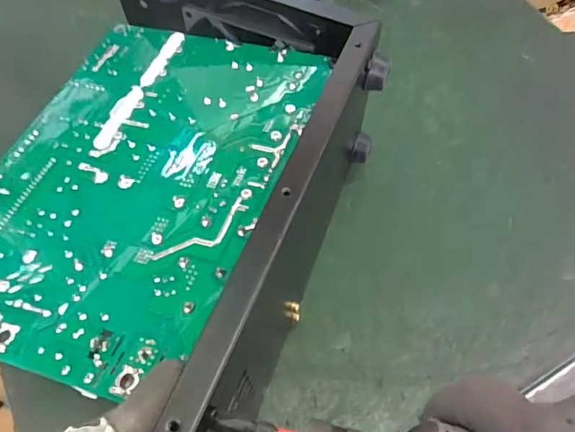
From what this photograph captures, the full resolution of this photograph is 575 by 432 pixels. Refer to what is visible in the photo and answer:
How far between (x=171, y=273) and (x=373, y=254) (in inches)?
6.67

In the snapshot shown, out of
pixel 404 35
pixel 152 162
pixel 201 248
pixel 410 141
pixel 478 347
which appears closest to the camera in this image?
pixel 201 248

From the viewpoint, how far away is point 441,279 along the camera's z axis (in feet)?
1.12

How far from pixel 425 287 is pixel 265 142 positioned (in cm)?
15.8

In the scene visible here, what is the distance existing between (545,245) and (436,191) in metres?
0.10

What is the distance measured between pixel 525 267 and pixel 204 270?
0.804ft

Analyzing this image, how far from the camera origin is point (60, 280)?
0.25m

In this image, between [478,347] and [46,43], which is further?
[46,43]

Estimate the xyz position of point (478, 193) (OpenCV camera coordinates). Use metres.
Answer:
(0.159, -0.018, 0.383)

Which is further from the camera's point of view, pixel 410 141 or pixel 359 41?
pixel 410 141

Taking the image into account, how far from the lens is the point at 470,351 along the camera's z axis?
311mm

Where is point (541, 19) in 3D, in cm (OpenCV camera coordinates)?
(26.8, -20.5, 49.4)

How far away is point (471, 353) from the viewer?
311 mm

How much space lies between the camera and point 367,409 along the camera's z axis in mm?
295

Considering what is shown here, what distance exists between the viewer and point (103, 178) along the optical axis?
283mm

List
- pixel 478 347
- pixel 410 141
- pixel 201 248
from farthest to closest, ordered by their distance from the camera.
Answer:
pixel 410 141 → pixel 478 347 → pixel 201 248

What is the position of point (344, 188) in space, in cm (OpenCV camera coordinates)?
(4.9, -2.1, 39.1)

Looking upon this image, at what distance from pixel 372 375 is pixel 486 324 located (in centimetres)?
9.0

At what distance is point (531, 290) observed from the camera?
33.2cm

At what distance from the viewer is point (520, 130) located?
1.344 ft

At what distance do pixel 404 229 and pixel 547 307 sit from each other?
0.12 meters

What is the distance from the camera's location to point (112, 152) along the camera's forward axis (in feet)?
0.96

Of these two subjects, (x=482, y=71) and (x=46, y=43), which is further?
(x=46, y=43)
